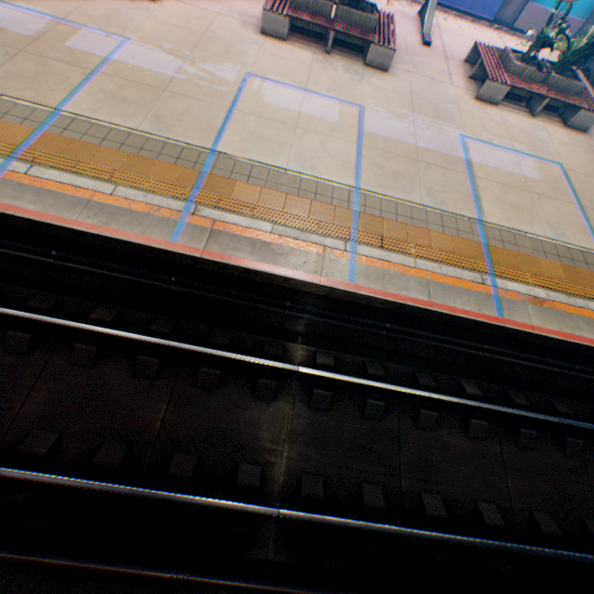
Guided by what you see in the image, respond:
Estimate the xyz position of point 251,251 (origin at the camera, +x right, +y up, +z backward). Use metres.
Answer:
(-0.77, 0.78, -5.05)

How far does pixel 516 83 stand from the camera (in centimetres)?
903

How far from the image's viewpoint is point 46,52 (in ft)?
21.2

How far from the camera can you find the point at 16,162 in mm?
4969

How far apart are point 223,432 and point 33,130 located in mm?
6330

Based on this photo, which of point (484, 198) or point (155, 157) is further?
point (484, 198)

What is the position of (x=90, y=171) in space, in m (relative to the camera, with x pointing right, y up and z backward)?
(-3.59, 2.18, -5.16)

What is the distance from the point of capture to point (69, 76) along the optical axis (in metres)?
6.21

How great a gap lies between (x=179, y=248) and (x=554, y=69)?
42.6ft

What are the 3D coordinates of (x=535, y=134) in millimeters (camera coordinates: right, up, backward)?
(7292, 4970, -9062)

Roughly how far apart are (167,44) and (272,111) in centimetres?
342

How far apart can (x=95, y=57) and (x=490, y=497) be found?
39.1 ft

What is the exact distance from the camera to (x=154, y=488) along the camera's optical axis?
398 cm

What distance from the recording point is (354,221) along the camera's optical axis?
5.82 meters

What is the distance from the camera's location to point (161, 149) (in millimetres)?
5758

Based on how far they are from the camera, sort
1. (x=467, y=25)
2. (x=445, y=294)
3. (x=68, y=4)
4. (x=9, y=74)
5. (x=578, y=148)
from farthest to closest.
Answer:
(x=467, y=25)
(x=578, y=148)
(x=68, y=4)
(x=9, y=74)
(x=445, y=294)

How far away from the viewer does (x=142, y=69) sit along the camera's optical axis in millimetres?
6820

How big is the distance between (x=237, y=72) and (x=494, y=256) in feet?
24.6

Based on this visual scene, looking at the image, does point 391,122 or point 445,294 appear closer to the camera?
point 445,294

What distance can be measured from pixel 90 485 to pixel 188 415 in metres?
1.43

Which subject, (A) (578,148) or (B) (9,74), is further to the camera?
(A) (578,148)

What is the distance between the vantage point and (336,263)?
527cm

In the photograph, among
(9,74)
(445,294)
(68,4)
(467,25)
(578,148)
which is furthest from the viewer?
(467,25)
